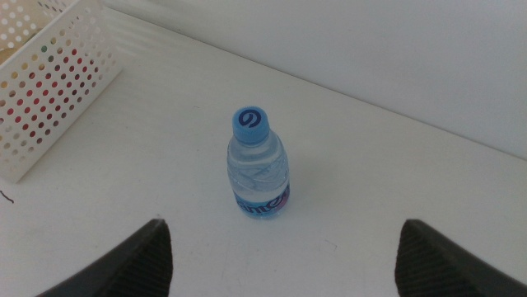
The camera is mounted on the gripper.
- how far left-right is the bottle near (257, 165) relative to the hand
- 1.2 centimetres left
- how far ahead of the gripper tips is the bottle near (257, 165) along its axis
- about 21.6 centimetres
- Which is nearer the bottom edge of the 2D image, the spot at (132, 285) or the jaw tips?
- the spot at (132, 285)
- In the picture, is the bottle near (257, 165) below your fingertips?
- no
